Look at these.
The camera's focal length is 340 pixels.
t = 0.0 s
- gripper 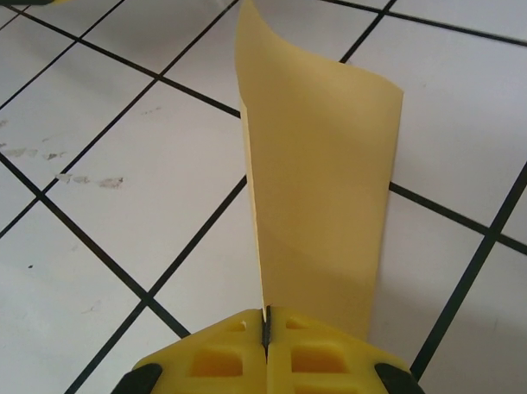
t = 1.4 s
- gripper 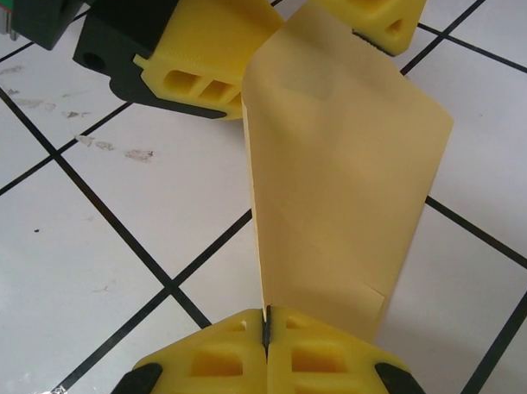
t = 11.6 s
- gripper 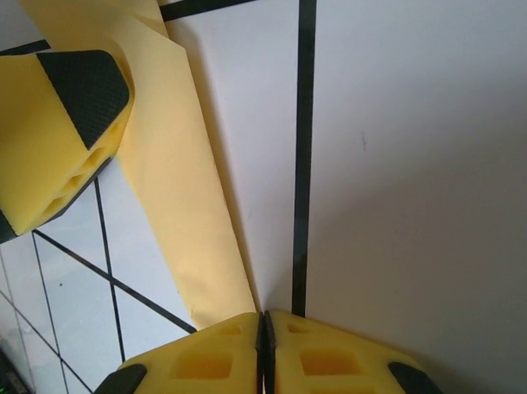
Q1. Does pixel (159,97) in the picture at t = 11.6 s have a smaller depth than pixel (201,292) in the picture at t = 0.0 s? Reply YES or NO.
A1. YES

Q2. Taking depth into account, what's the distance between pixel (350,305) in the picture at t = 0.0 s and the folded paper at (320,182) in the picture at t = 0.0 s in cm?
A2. 5.3

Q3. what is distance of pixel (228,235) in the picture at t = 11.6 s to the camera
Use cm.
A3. 9.4

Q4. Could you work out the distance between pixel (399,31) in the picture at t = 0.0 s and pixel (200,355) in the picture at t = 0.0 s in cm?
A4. 19.3

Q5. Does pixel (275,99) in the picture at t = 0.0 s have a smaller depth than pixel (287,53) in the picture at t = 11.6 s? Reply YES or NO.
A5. NO

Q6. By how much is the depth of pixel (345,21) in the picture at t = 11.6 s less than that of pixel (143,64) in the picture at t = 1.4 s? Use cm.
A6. 2.6

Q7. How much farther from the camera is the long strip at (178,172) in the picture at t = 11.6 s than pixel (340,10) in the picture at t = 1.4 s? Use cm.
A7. 2.1

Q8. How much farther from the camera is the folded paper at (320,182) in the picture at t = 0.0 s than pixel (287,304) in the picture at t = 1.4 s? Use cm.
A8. 2.6

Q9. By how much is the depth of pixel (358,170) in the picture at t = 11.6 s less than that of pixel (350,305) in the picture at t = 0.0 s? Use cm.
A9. 5.9

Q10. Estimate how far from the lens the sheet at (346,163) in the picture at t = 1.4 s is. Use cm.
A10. 15.0

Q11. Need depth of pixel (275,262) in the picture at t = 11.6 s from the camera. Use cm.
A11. 8.6

